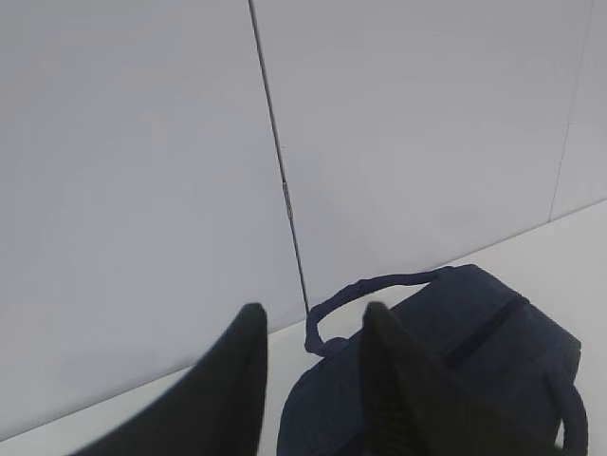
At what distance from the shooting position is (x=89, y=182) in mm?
358

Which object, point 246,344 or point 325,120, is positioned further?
point 325,120

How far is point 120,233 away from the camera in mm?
392

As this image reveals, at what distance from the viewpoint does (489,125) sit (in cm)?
50.7

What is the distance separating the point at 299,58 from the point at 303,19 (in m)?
0.029

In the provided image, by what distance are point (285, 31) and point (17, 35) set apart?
0.180m

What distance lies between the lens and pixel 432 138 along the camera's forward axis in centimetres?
48.2

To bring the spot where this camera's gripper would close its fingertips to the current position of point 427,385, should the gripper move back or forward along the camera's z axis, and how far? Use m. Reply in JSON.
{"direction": "back", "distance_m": 0.040}

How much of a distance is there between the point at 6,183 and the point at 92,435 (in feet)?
0.896

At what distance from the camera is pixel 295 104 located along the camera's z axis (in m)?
0.397

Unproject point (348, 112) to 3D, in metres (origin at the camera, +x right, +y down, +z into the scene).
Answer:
(0.041, -0.091, 0.423)

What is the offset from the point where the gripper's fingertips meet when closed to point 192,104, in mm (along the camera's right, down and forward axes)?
(-88, -118, 238)

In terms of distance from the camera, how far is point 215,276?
1.500 ft

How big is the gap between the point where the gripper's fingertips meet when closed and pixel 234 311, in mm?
384

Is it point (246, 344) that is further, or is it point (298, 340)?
point (298, 340)

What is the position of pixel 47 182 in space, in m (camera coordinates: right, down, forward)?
(-0.188, -0.022, 0.346)

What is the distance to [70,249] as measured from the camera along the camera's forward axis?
1.251ft

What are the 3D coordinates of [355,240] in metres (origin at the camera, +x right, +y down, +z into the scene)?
(0.057, 0.031, 0.516)

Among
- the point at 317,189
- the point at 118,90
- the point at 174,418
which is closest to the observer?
the point at 174,418

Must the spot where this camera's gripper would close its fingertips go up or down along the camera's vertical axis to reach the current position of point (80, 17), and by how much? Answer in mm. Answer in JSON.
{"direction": "up", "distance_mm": 159}

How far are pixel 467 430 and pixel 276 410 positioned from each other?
0.440m

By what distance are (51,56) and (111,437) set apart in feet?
1.004

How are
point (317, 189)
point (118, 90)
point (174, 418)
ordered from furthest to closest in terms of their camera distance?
1. point (317, 189)
2. point (118, 90)
3. point (174, 418)

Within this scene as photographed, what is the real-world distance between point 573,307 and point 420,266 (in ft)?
0.561

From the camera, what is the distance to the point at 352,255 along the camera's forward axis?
1.723 ft

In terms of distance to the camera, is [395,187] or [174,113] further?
[395,187]

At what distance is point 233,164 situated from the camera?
40.0 centimetres
